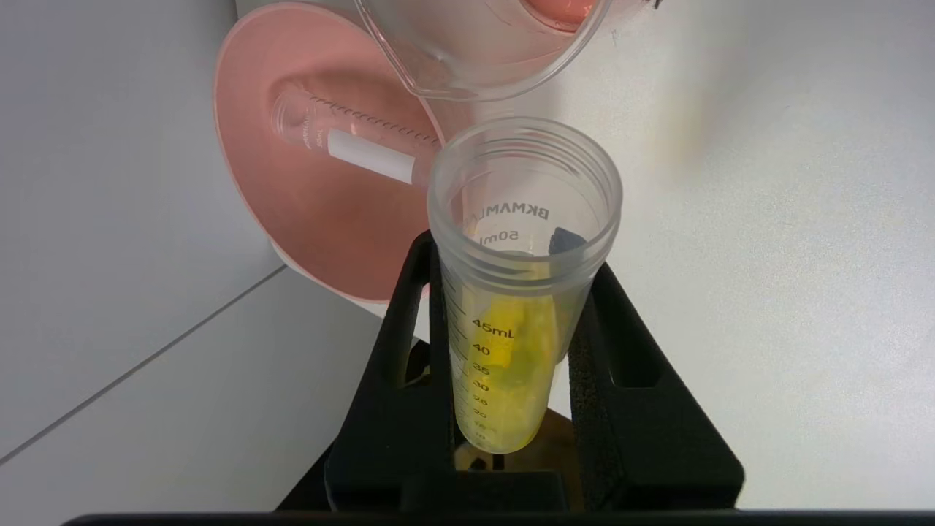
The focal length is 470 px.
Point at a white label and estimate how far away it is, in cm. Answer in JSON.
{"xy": [352, 148], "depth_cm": 24.3}
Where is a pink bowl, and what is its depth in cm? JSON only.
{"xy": [339, 216], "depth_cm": 29.6}
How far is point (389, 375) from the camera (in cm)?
8.2
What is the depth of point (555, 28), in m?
0.212
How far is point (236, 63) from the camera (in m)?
0.228
